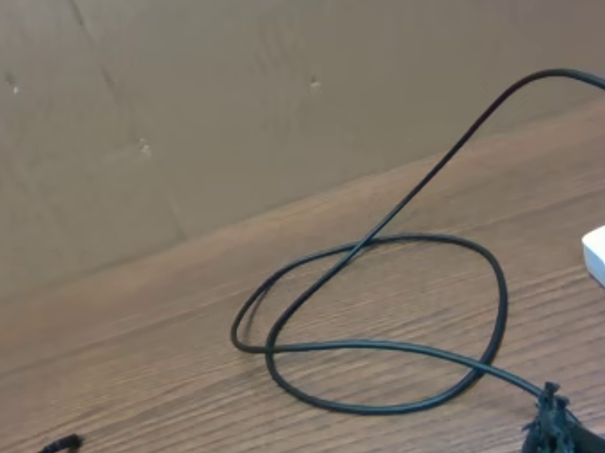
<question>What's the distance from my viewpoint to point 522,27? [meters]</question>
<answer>The camera is 0.579 m from point 522,27.</answer>
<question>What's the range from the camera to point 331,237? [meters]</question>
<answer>Looks like 0.540 m.</answer>
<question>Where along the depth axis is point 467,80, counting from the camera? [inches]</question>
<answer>Somewhere near 23.5 in.</answer>
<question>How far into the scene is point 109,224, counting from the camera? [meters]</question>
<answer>0.649 m or so.</answer>
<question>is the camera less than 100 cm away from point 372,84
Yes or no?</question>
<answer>yes</answer>
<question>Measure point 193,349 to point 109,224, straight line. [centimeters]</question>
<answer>I'd say 25.5 cm.</answer>
